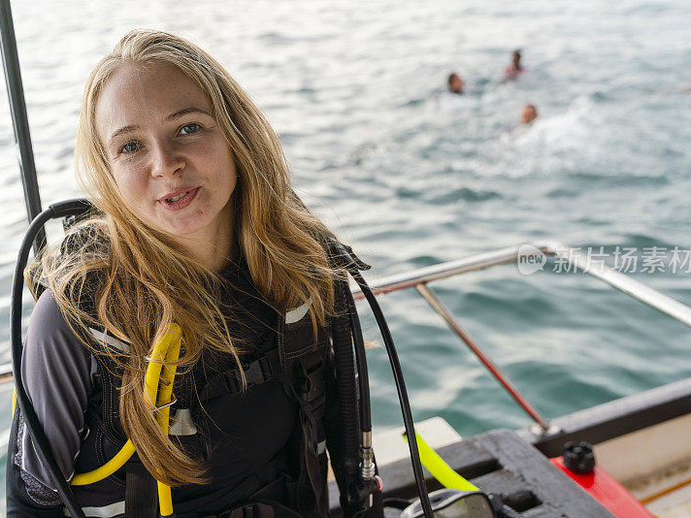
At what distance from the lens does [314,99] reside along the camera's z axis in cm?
1096

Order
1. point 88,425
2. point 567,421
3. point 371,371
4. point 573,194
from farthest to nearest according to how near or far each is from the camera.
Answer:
point 573,194, point 371,371, point 567,421, point 88,425

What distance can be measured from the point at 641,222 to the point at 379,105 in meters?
4.69

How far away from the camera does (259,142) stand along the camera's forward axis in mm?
1071

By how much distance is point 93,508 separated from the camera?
1006mm

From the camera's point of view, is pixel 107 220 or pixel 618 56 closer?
pixel 107 220

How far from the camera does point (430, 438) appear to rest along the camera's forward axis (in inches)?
72.4

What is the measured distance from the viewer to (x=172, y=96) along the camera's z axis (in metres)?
0.97

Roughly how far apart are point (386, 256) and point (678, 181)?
447 centimetres

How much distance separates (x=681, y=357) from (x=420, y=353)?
1.74 metres

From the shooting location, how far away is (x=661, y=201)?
7.92 meters

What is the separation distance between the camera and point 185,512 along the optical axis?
1.05 meters

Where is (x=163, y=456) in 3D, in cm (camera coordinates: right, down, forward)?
(-27, 29, 96)

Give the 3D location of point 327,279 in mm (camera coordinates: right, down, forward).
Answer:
(-32, 37, 1160)

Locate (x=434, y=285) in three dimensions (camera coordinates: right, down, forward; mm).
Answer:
(752, 226, 5571)

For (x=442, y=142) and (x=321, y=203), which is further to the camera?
(x=442, y=142)

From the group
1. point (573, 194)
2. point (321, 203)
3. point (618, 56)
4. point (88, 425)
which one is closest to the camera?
point (88, 425)

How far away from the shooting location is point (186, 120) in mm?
983

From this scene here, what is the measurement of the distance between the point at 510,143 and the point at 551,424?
8306 millimetres

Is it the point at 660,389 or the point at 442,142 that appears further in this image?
the point at 442,142

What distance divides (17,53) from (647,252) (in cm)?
637

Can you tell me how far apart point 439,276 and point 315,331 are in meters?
0.60

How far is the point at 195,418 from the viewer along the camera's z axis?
40.8 inches
